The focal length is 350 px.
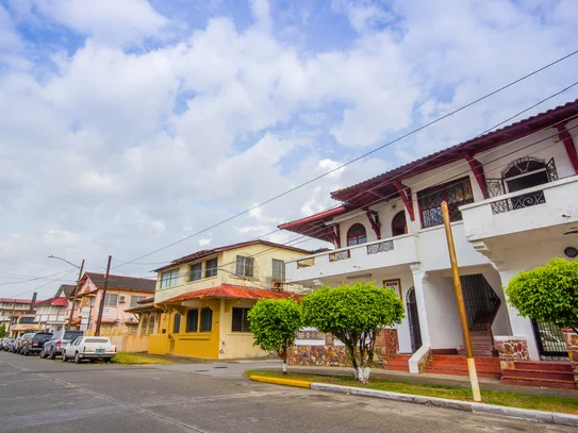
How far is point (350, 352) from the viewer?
11019 mm

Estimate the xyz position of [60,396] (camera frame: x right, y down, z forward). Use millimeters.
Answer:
(-5573, 4380, 8454)

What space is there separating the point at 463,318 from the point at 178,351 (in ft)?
80.2

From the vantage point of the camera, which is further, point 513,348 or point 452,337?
point 452,337

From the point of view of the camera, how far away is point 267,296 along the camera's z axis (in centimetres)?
2527

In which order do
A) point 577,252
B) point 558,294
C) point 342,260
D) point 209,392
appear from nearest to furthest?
1. point 558,294
2. point 209,392
3. point 577,252
4. point 342,260

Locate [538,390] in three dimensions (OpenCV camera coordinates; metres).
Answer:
(6.17, 4.34, 8.97)

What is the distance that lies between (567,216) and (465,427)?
699 centimetres

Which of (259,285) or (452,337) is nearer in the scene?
(452,337)

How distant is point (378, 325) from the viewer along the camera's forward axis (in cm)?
1071

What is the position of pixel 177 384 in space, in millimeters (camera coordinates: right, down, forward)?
(-3482, 5232, 10907)

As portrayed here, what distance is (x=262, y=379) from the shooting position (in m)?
12.1

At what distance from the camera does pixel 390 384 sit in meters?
10.1

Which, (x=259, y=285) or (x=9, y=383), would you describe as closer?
(x=9, y=383)

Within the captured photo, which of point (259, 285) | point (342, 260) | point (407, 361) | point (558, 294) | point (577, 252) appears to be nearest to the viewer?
point (558, 294)

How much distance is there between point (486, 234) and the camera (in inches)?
436

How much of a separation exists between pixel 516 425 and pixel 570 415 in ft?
3.13

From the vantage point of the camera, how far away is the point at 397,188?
15.6m

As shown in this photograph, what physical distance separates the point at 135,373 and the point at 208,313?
38.6 feet

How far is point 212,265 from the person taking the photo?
2671 centimetres

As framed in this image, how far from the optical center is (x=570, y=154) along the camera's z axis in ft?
37.3

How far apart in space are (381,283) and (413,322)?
223 cm

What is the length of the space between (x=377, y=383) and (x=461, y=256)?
223 inches
